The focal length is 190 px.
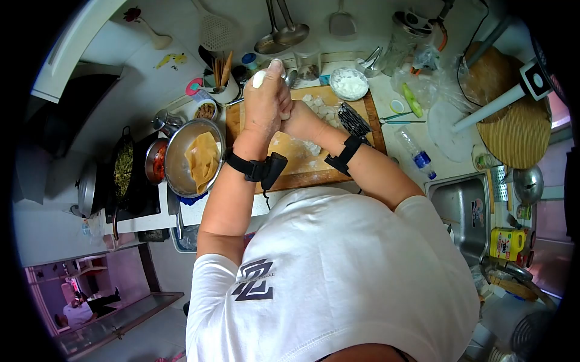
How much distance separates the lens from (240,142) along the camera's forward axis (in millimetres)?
274

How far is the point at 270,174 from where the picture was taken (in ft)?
1.124

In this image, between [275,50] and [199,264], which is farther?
[275,50]

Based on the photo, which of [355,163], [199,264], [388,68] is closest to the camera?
[199,264]

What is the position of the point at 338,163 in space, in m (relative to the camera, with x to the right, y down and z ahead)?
(0.084, -0.061, 0.358)

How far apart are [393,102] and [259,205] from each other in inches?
26.17

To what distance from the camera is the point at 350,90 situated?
1.827ft

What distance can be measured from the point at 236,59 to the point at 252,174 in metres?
0.608

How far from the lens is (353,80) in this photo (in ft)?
1.820

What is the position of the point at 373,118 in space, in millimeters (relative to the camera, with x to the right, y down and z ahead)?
(278, -270, 586)

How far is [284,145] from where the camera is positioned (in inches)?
23.95

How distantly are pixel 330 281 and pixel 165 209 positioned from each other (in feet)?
2.719

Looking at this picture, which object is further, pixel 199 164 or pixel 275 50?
pixel 199 164

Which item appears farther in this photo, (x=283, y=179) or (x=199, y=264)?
(x=283, y=179)

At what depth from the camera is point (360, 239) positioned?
0.213 meters

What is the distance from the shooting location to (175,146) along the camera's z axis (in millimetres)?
617

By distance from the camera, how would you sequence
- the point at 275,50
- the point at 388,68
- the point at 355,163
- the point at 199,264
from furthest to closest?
the point at 388,68
the point at 275,50
the point at 355,163
the point at 199,264

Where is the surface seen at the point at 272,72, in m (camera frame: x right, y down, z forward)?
(-0.033, -0.171, 0.219)

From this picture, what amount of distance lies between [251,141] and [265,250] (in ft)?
0.537

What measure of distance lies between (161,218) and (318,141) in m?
0.818

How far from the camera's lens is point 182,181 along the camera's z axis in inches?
25.15

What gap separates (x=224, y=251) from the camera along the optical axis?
11.24 inches

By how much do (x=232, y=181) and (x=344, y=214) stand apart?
18.2 cm
